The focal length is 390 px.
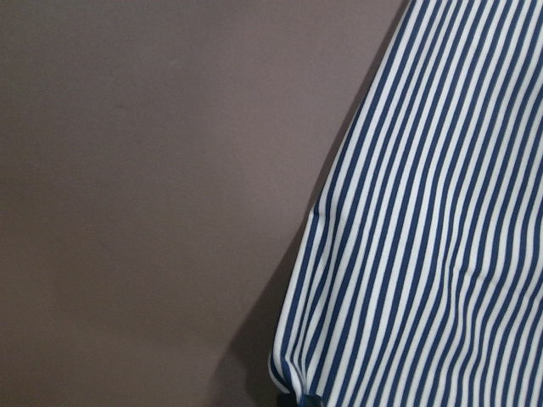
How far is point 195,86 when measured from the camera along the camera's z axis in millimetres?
194

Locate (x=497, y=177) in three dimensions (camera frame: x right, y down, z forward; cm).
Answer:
(11.4, -1.4, 20.0)

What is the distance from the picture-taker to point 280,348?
0.552ft

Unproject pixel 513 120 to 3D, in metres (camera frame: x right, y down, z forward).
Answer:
(0.124, -0.044, 0.202)

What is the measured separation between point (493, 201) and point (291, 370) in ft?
0.43

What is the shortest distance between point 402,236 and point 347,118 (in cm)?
6.4

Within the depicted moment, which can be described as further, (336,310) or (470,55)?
(470,55)

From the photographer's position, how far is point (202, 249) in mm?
187

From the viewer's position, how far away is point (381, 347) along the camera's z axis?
17.9 centimetres

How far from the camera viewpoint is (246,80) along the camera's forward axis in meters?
0.20

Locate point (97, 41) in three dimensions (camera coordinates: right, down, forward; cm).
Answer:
(-8.6, -8.0, 19.3)

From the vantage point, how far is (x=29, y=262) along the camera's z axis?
182 mm

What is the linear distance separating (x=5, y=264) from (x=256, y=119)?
0.14 meters

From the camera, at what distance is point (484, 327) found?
0.623 ft

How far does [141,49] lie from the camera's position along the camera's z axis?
19.4 centimetres

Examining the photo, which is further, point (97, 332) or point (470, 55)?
point (470, 55)

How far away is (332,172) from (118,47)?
12.2cm

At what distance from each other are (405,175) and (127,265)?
139mm

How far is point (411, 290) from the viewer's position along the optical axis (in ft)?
0.60

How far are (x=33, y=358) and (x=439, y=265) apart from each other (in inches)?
7.57
